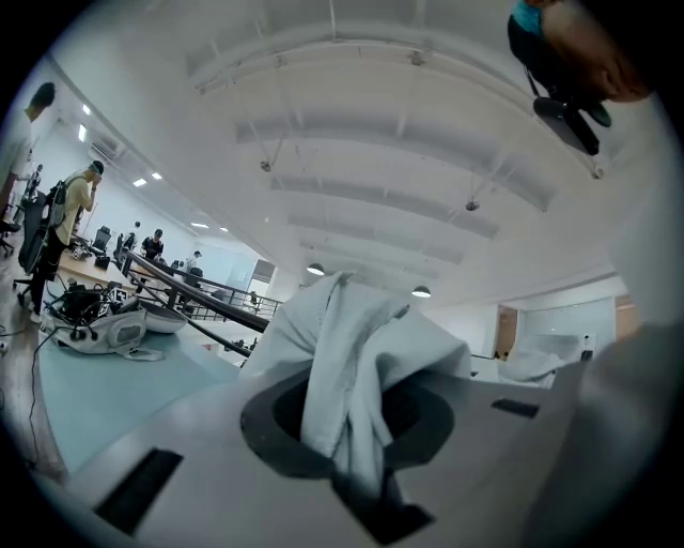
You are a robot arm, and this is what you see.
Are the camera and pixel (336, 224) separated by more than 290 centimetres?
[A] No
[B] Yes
[B] Yes
